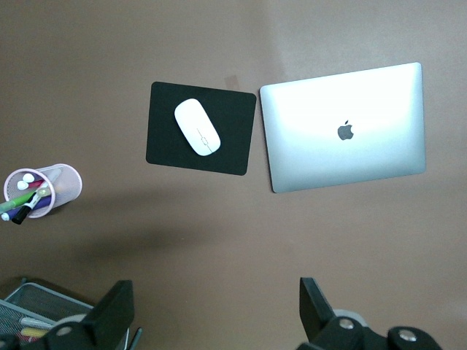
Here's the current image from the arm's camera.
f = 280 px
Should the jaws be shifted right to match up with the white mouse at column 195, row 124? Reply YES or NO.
NO
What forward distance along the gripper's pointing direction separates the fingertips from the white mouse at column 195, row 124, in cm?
Something like 39cm.
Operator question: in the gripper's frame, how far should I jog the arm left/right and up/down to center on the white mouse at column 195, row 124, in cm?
The gripper should go 7cm to the left and 13cm up.
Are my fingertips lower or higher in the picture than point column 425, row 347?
In the picture, the fingertips appear higher than point column 425, row 347.
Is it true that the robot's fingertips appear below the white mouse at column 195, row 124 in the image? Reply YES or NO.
YES.
